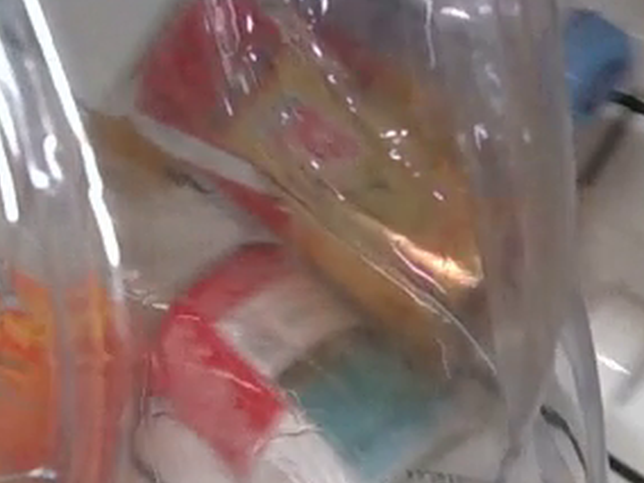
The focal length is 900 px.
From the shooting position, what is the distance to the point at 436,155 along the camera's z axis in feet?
0.611

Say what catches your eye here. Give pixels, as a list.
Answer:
- clear bottle (282, 277)

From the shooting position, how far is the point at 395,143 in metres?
0.189

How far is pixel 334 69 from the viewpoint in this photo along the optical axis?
197 millimetres

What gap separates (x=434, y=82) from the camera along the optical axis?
7.47 inches

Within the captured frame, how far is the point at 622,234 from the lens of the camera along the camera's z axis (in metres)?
0.278

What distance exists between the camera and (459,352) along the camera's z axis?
17.9 cm

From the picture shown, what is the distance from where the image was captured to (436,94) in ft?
0.621

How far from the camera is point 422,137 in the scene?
0.616 feet
